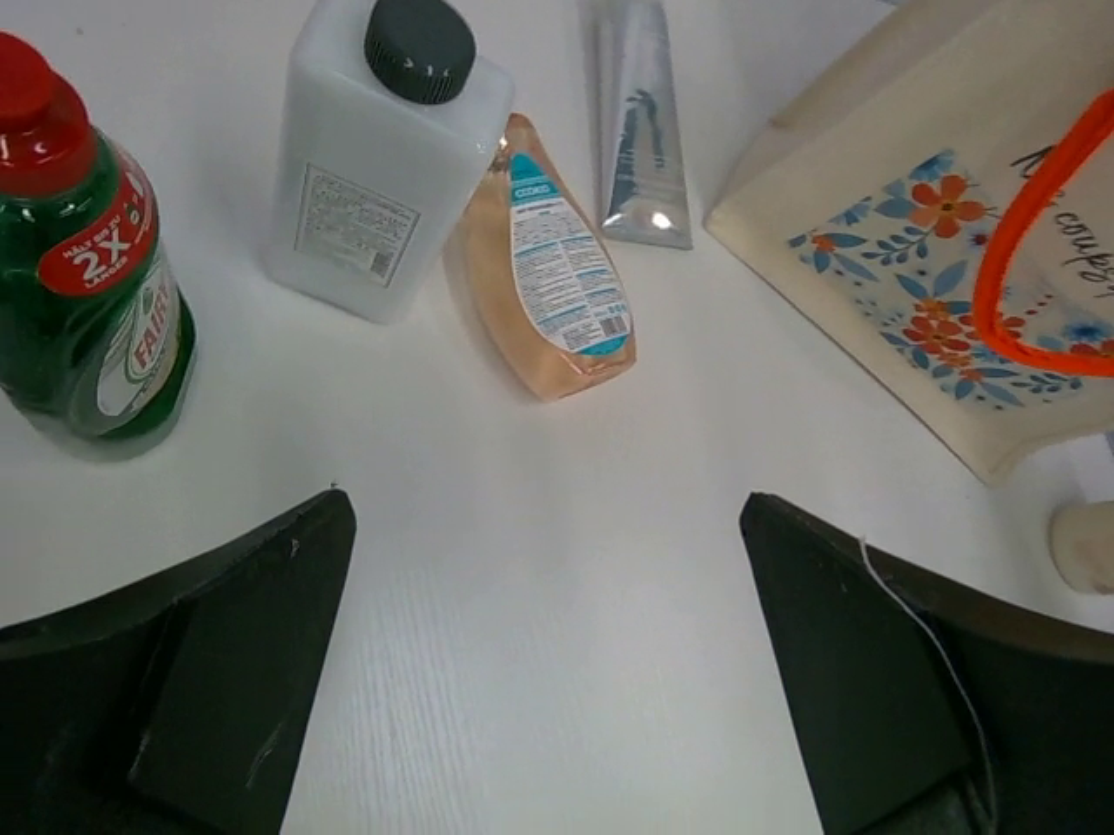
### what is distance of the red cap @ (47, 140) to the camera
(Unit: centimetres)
I'd estimate 15.0 cm.

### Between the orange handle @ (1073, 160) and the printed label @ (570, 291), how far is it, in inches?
Just about 10.2 in.

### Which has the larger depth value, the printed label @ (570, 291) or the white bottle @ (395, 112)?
The printed label sits farther back.

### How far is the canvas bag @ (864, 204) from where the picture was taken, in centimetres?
That's 44.0 cm.

